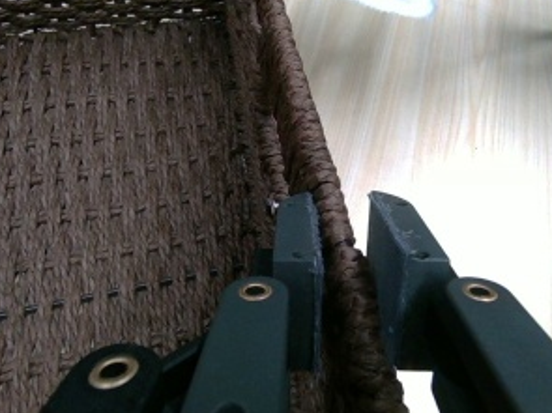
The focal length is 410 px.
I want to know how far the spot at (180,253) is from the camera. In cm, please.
Close to 21.2 cm.
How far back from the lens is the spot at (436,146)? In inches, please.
Maybe 10.3 in.
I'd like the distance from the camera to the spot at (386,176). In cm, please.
The camera is 24.9 cm from the spot at (386,176).
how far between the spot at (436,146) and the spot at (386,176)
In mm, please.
~45 mm
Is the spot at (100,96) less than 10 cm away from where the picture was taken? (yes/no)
no
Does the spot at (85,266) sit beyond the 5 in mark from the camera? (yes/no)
yes
